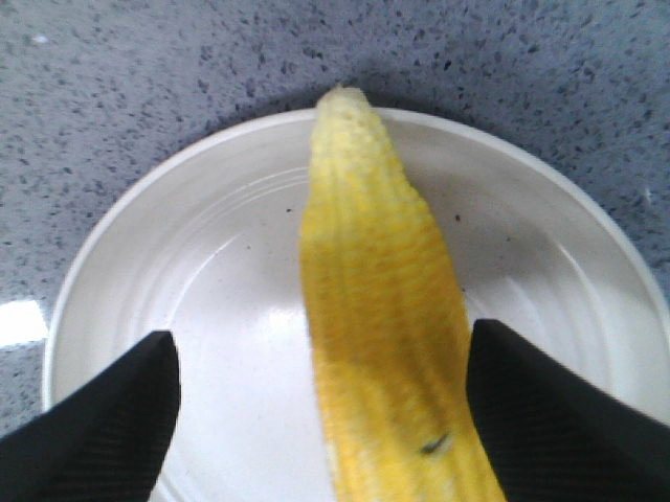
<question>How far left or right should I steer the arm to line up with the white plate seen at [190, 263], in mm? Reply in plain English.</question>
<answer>The left/right gap between the gripper fingers and the white plate seen at [190, 263] measures 44 millimetres to the left.</answer>
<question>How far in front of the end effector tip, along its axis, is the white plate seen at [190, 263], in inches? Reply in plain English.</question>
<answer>Only counting the approach direction, the white plate seen at [190, 263] is forward of the fingertip plane by 2.3 inches.</answer>
